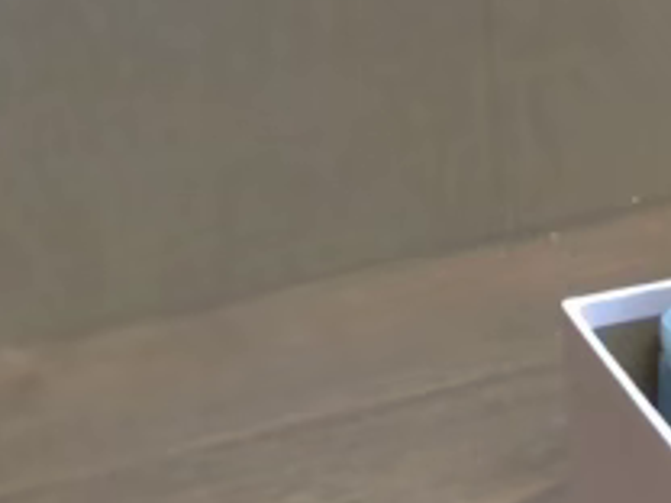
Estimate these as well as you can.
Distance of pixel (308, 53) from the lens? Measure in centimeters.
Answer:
58.8cm
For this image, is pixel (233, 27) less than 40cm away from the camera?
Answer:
no
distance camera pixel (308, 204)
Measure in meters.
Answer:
0.618m
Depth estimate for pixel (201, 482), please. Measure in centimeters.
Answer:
45.1cm
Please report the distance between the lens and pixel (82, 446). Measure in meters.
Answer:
0.493m
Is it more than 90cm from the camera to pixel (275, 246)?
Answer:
no
